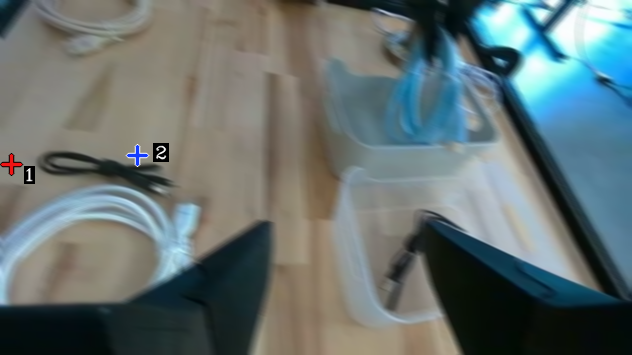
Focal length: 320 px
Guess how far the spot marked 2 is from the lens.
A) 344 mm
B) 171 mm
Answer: A
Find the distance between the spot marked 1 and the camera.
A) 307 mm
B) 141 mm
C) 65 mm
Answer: A
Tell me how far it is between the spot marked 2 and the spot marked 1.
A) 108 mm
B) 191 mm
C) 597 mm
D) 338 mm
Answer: A
